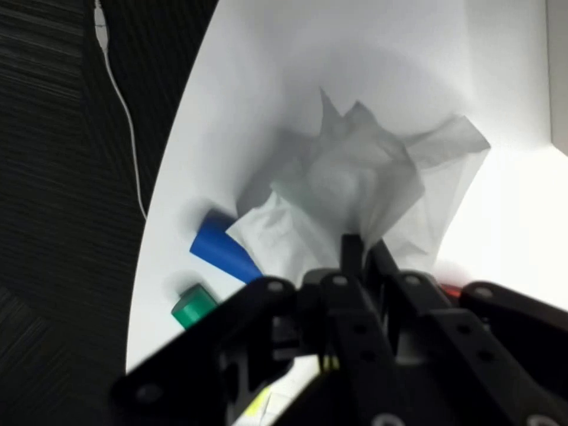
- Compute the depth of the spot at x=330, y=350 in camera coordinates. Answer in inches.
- 3.9 in
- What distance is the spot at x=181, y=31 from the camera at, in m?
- 0.973 m
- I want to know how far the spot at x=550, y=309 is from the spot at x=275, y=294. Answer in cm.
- 7.1 cm
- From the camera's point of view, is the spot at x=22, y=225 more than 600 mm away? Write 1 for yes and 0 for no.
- 1
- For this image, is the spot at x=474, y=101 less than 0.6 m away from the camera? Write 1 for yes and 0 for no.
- 1
